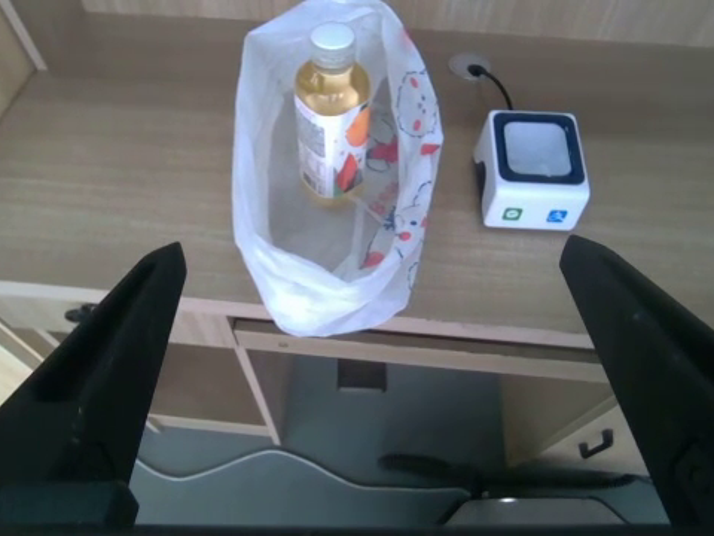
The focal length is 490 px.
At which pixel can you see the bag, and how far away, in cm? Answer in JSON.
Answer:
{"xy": [333, 177], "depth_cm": 47.6}

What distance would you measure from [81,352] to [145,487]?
41.67 inches

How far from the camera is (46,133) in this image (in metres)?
0.55

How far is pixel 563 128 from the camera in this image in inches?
19.86

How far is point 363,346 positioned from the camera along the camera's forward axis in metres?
0.54

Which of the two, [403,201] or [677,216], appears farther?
[677,216]

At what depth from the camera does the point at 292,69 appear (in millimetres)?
525

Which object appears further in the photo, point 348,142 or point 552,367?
point 552,367

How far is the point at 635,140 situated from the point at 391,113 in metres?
0.29

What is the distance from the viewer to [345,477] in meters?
1.00

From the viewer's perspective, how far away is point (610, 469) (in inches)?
36.39

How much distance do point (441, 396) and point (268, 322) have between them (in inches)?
27.04

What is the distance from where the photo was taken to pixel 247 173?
39.6cm

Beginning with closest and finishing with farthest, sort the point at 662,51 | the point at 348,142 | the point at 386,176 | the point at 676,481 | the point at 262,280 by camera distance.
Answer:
the point at 676,481 < the point at 262,280 < the point at 348,142 < the point at 386,176 < the point at 662,51

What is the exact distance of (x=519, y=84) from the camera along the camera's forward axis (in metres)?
0.64

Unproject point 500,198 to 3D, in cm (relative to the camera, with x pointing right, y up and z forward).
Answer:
(13.4, 6.5, 47.6)

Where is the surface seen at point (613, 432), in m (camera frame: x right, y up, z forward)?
(0.379, -0.245, 0.750)

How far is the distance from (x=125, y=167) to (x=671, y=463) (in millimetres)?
554
